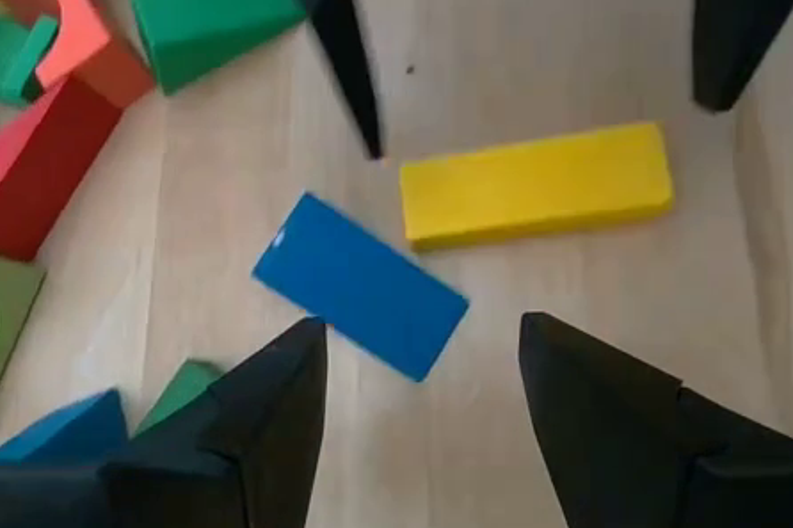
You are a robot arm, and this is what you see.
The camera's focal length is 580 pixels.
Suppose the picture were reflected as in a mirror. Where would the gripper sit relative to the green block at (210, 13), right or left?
left
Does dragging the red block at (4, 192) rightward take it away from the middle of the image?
no
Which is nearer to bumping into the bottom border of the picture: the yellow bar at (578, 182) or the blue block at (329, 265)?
the blue block
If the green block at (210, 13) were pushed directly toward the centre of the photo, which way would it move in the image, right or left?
right
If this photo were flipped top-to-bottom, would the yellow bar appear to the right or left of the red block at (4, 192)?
right
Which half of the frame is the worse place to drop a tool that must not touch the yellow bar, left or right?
right
